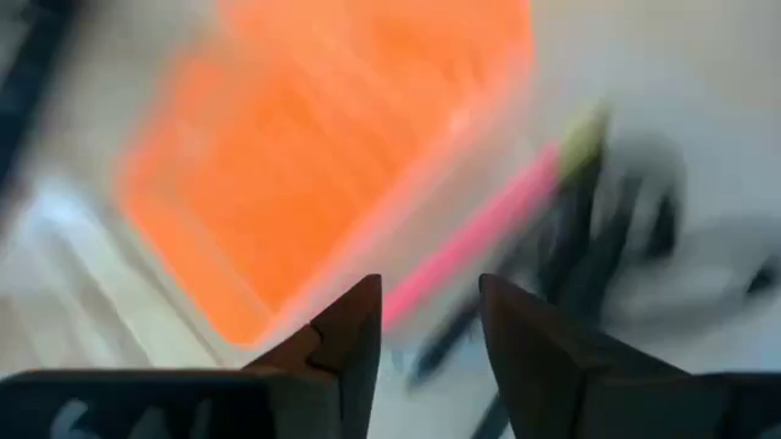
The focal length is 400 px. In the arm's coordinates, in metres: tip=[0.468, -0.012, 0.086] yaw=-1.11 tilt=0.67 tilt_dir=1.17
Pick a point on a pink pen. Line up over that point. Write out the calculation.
Pink pen: at (469, 244)
Spot straight below the gripper: (498, 281)
Error right in the image ≈ -0.013 m
Error up in the image ≈ 0.018 m
Image right, in the arm's axes = (cos(yaw), sin(yaw)) = (cos(-1.11), sin(-1.11)) = (0.445, -0.896)
Image up, in the arm's axes = (-sin(yaw), cos(yaw)) = (0.896, 0.445)
Move = error right · image right + error up · image up = -0.013 · (0.445, -0.896) + 0.018 · (0.896, 0.445) = (0.010, 0.020) m
Goal = tip + move = (0.468, -0.012) + (0.010, 0.020) = (0.478, 0.008) m
Length of the move = √(0.010² + 0.020²) = 0.022 m
Lined up before moving (within 0.02 m)? 0.022 ≥ 0.02, so no
